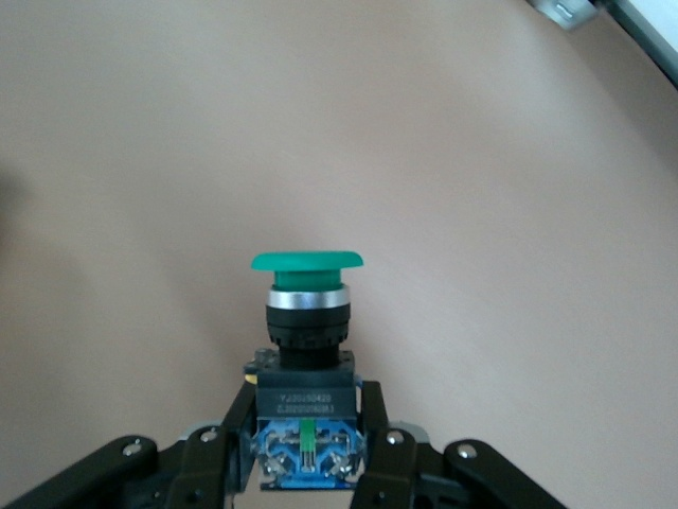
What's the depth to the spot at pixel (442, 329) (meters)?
0.303 m

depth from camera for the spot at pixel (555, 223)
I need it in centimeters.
30.8 cm

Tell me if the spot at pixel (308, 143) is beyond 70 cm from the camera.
no

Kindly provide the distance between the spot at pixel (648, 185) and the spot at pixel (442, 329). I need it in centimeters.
19.3 cm

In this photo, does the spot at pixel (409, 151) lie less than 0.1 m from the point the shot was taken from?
no

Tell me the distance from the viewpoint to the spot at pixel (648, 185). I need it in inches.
12.1 in

